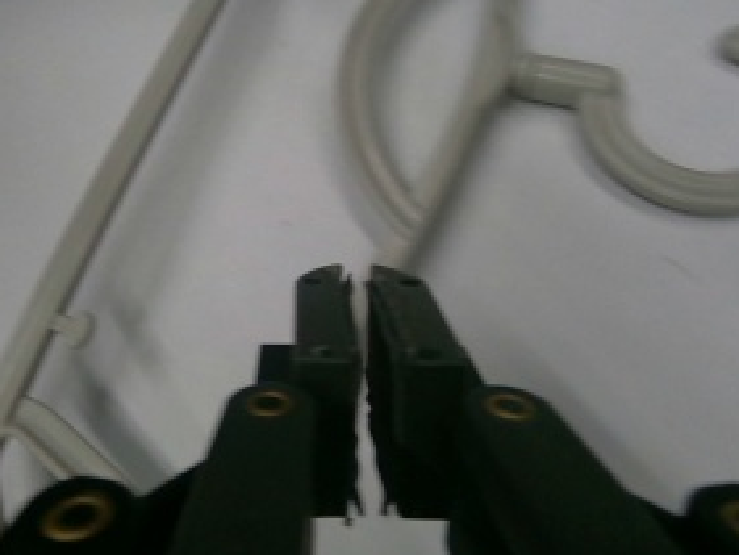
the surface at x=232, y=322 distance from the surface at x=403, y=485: 9.6 cm
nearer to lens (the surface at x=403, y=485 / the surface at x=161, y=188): the surface at x=403, y=485
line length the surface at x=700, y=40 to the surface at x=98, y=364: 20.6 cm
